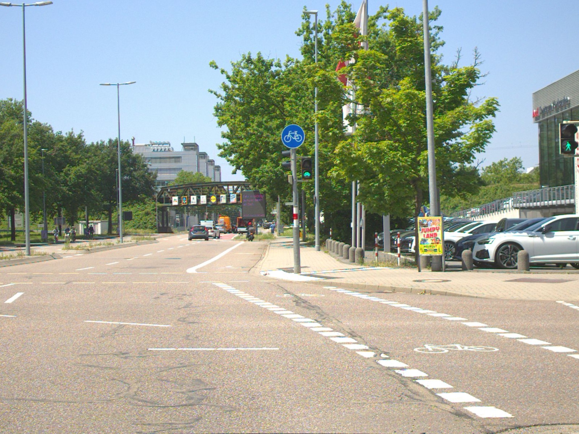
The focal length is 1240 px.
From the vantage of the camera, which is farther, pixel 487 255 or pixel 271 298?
pixel 487 255

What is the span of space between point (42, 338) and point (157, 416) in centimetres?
578

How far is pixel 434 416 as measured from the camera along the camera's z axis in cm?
907

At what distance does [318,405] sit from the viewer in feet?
31.5

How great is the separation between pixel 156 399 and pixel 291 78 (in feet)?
181

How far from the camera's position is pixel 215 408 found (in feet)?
30.9

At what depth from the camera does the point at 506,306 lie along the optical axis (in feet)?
63.6

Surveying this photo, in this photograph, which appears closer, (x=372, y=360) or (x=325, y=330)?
(x=372, y=360)

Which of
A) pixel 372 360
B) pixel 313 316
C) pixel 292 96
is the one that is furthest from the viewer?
pixel 292 96

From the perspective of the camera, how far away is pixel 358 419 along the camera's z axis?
8.84m

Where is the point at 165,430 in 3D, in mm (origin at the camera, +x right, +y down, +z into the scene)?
(-857, 1466, 8563)

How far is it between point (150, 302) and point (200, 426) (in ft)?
40.8

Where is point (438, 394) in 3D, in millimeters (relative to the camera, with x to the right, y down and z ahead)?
(1211, 1433, 10077)

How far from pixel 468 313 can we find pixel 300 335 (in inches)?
158

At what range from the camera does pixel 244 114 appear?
253 ft

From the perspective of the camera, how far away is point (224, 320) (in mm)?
16989

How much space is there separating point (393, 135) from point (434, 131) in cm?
200

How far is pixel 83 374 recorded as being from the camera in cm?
1132

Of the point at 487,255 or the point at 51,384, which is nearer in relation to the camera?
the point at 51,384

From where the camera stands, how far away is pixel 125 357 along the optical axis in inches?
500

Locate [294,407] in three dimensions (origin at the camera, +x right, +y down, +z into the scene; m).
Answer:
(0.04, 1.45, 9.54)

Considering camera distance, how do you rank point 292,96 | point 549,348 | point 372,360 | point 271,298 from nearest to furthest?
point 372,360 → point 549,348 → point 271,298 → point 292,96

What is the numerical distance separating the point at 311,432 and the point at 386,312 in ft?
32.0
